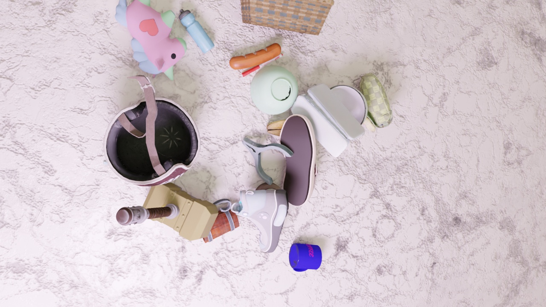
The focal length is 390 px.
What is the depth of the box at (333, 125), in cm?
117.0
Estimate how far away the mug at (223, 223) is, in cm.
116.7
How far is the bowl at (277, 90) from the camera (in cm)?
117.2
